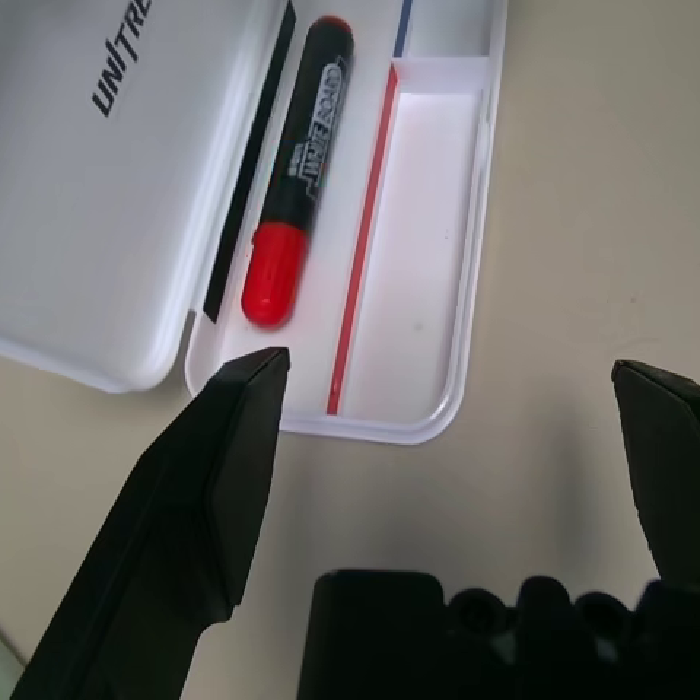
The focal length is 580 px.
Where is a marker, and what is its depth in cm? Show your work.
Position in the image: (286, 222)
Opposite edges: (275, 166), (325, 178)
Size in the image = sqrt((325 - 275)^2 + (178 - 166)^2) = 51 px
Physical size: about 1.7 cm
Distance = focal length * physical size / size in the image = 580 * 1.7 / 51 = 19.3 cm
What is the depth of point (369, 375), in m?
0.180
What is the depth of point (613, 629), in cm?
6.3
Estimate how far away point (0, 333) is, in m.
0.130
